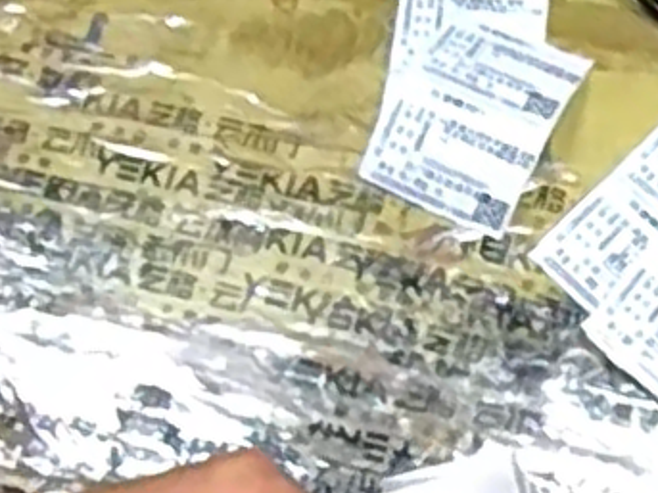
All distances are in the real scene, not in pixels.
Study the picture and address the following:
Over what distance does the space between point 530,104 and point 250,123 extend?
0.496 feet

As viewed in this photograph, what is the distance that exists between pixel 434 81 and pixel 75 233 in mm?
205

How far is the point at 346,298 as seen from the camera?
0.584 metres

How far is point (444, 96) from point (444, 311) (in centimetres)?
10.9

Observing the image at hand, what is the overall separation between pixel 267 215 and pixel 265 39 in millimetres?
103

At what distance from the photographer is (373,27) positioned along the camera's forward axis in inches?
24.84

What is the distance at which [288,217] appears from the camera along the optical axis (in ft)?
1.982

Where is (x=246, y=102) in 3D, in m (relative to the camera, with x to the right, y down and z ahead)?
(-0.044, -0.078, 0.626)

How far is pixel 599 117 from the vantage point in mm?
591

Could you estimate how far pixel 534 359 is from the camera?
0.558m

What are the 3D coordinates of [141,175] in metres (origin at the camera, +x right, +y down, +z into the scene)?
(-0.100, -0.038, 0.624)

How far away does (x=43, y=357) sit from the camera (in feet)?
1.979

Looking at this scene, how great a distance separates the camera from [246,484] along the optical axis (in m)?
0.313

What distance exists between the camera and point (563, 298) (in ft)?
1.852

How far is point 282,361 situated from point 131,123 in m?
0.161

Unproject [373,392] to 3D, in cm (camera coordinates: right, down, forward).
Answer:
(2.2, 7.1, 56.6)

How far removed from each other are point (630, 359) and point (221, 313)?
0.674 feet

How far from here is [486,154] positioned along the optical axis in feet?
1.883
